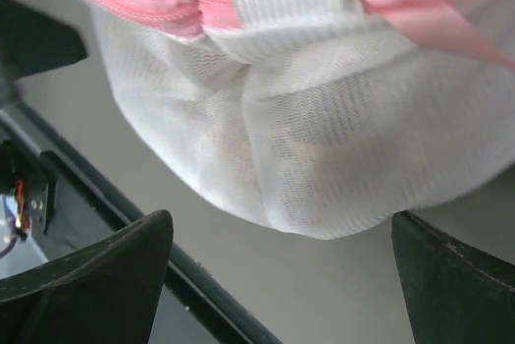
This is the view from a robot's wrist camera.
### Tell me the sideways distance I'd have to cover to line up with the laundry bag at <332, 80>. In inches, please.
right by 0.6

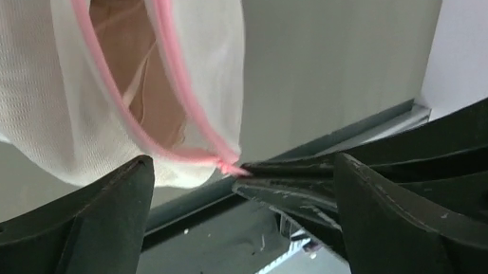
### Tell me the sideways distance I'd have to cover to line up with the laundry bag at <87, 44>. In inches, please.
left by 2.4

